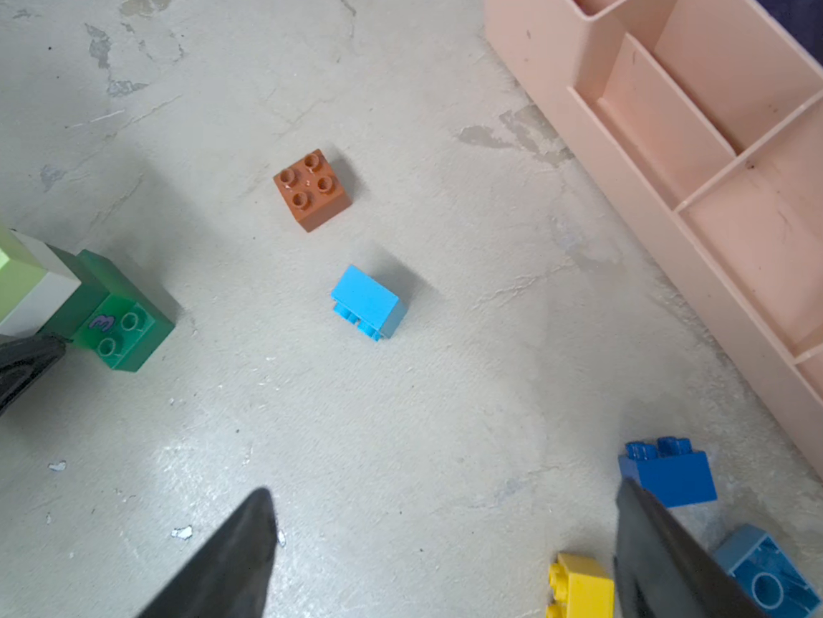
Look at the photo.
### Which side should I shove the mid-blue brick near [766, 579] from, left or right, so it slides out of the frame across the more distant side edge? Return JSON.
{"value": "right"}

### If every pixel's x is replaced by image width minus x, does the dark green brick near [123, 322] then sit to the left or right of the mid-blue brick near [766, 579]? Return JSON.
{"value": "right"}

### When adding a border on one side to centre the dark blue brick near [670, 472], which side gets the border, left or right? Return JSON.
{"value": "right"}

### If the cream brick near [42, 294] stays put and the yellow brick near [583, 609] is nudged sideways toward it, is the yellow brick near [583, 609] nudged right or left? Return JSON.
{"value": "left"}

### In which direction, rightward or leftward from the camera, would a sideways sweep of the cream brick near [42, 294] bring it into contact with the yellow brick near [583, 609]? Return JSON.
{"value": "rightward"}

### Reading the picture downward from its upper edge, which comes last, the yellow brick near [583, 609] or the cream brick near [42, 294]? Return JSON.
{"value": "the yellow brick"}

